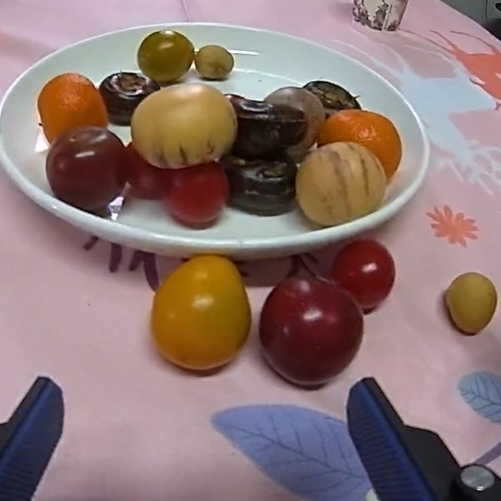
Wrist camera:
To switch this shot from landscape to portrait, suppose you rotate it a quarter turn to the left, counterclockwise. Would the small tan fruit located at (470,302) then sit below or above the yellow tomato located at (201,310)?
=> above
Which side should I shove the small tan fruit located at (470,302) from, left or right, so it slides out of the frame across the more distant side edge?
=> right
